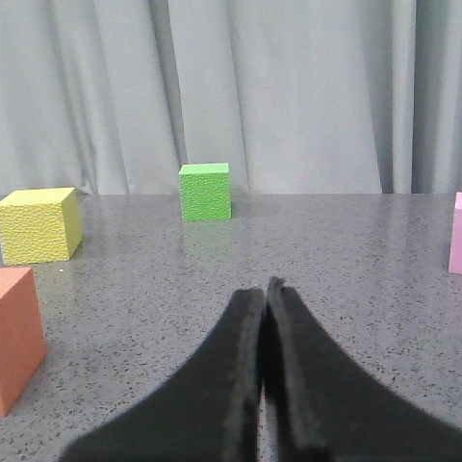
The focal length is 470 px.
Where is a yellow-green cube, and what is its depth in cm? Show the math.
Position in the image: (37, 220)
Endpoints: (35, 189), (41, 261)
Size in the image = √((41 - 35)² + (261 - 189)²) = 72 px
Real size ≈ 7.6 cm
Distance = focal length × real size / size in the image = 470 × 7.6 / 72 = 49.6 cm
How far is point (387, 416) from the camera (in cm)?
6.2
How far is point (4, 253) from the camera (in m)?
0.46
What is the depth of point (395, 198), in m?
0.66
